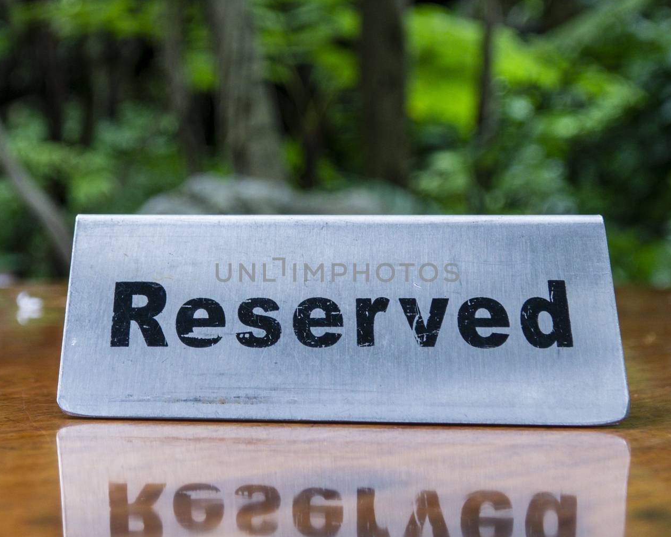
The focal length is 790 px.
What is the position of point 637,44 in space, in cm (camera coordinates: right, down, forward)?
(143, -106, 374)

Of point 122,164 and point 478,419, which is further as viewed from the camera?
point 122,164

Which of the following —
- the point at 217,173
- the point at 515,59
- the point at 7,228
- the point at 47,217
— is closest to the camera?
the point at 47,217

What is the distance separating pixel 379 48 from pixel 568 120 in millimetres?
2240

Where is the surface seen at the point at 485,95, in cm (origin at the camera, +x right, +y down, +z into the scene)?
(39, -45, 204)

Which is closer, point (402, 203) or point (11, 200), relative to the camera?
point (402, 203)

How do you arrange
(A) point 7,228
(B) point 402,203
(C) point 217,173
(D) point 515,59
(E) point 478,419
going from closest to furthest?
1. (E) point 478,419
2. (B) point 402,203
3. (D) point 515,59
4. (C) point 217,173
5. (A) point 7,228

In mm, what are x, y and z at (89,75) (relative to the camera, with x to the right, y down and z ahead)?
(-1382, -1085, 4443)

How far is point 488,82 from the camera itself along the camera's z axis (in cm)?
200

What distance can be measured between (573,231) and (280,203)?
4.15ft

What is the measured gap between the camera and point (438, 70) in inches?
116

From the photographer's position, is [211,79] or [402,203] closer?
[402,203]

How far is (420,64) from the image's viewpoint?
2.94 m

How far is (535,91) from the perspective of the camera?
13.2ft

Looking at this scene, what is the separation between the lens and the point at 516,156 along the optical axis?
12.1 feet

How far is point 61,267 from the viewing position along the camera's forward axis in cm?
164

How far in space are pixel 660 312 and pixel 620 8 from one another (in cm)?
292

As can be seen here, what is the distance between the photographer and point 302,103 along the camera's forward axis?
338cm

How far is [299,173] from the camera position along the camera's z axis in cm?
365

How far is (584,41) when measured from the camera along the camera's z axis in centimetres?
338

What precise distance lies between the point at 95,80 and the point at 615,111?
109 inches

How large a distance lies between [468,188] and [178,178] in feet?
5.50

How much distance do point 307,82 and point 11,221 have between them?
5.87 feet
